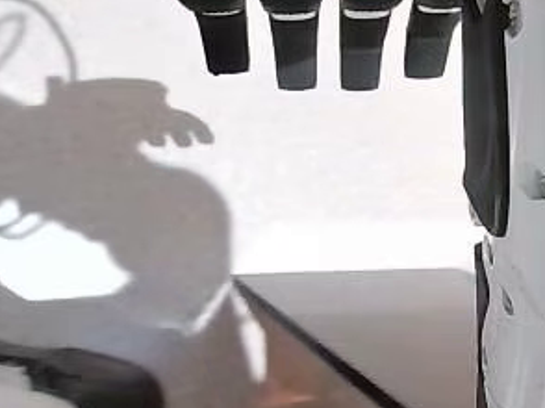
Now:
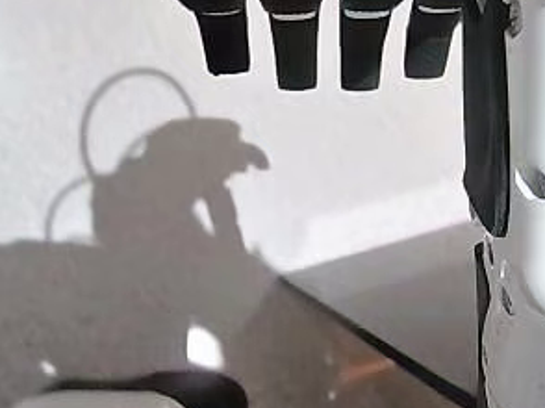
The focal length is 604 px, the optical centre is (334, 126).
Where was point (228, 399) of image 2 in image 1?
[145, 395]
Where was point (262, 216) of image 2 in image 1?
[230, 207]
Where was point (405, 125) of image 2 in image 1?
[396, 152]
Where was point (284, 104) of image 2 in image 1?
[282, 97]
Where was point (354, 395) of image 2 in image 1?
out of view
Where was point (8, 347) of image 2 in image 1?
out of view
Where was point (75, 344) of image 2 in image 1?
out of view
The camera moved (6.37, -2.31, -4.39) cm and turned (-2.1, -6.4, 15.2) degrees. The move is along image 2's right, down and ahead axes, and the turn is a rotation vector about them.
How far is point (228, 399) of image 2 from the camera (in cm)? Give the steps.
Same point in image 1: (145, 395)
Lens distortion: small
With the camera's turn undone = (145, 395) rotated by (2.1, 6.4, -15.2) degrees = (289, 393)
Shift in x = 289 - 228 = 61 px
Pixels from centre = 289 - 334 = -45 px
Depth = (focal length * move right - pixels from centre * move ahead) / shift = (604 * 6.37 - (-45) * (-4.39)) / 61 = (3847.48 - 197.55) / 61 = 3649.93 / 61 = 59.8 cm
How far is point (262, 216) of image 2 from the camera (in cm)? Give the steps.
Same point in image 1: (230, 207)
Lens distortion: small
With the camera's turn undone = (230, 207) rotated by (2.1, 6.4, -15.2) degrees = (319, 199)
Shift in x = 319 - 262 = 57 px
Pixels from centre = 319 - 334 = -15 px
Depth = (focal length * move right - pixels from centre * move ahead) / shift = (604 * 6.37 - (-15) * (-4.39)) / 57 = (3847.48 - 65.85) / 57 = 3781.63 / 57 = 66.3 cm
